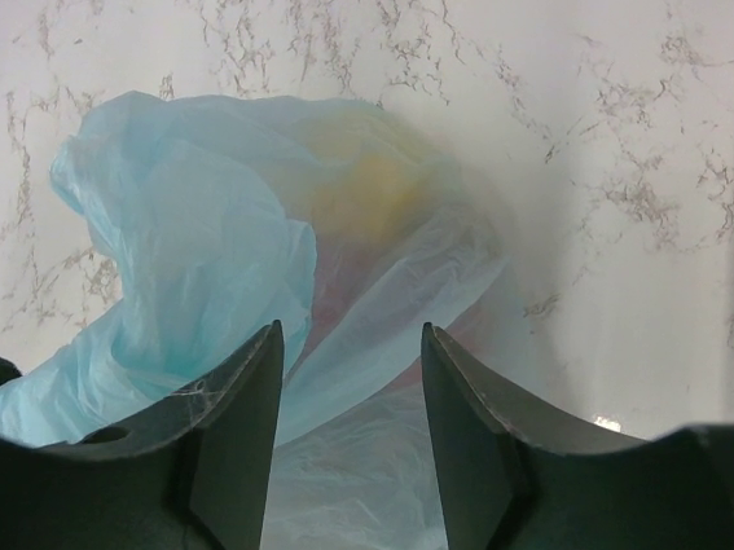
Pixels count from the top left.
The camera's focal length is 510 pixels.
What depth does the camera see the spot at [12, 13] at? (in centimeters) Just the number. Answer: 59.8
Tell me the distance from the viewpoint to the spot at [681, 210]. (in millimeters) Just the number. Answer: 310
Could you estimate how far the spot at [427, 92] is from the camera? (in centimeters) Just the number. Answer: 38.3
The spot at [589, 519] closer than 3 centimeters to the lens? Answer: no
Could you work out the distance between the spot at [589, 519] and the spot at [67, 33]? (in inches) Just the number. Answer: 26.9
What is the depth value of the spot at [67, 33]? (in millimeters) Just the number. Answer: 552
